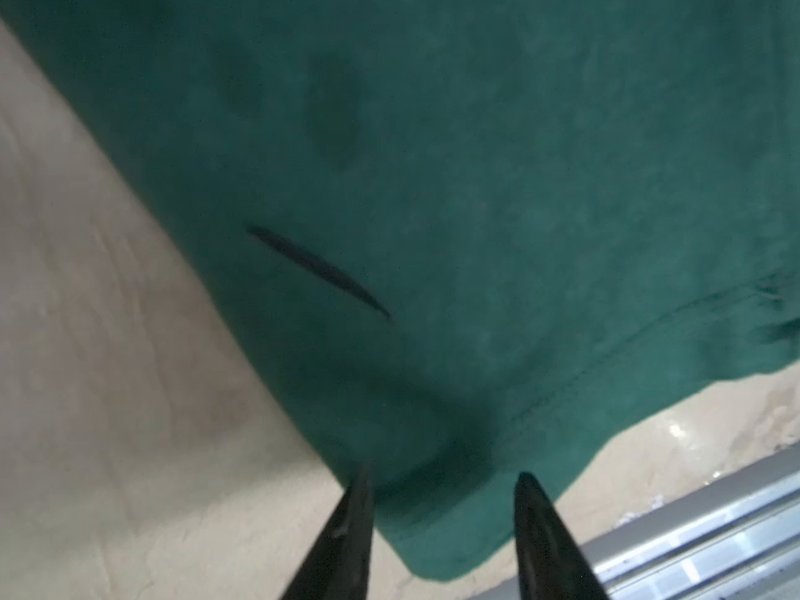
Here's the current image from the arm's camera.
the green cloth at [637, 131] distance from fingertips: 86 millimetres
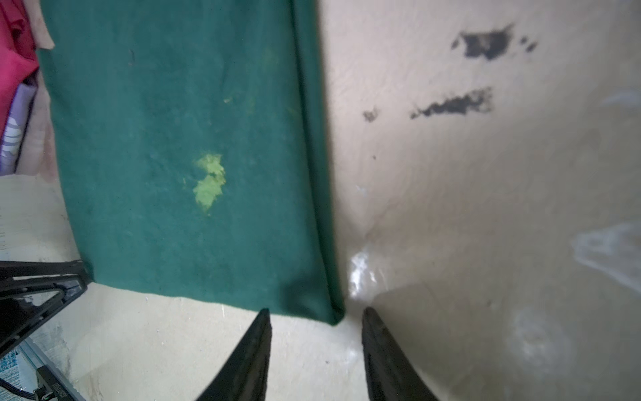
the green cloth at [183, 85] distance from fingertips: 129 millimetres
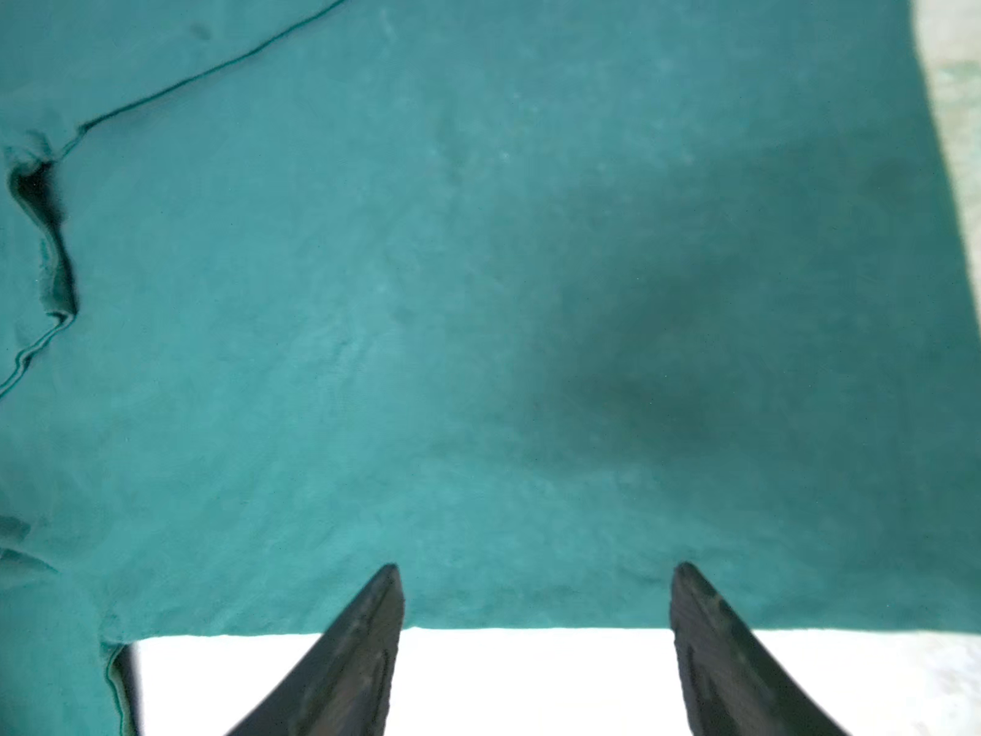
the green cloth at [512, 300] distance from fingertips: 96 millimetres
